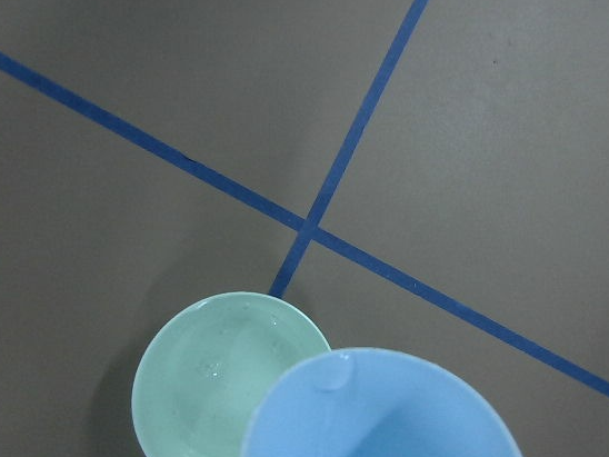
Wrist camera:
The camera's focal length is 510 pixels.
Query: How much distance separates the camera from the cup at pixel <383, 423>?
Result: 169 mm.
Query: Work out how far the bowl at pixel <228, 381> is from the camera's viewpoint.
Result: 342 mm.
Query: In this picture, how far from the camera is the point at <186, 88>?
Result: 357 mm.
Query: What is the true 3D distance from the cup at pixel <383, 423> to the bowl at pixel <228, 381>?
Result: 192 mm.
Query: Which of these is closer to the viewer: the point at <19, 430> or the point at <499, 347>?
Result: The point at <19, 430>.
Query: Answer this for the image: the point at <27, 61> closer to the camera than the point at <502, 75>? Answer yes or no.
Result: Yes.
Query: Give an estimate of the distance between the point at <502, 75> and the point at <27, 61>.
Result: 343 mm.
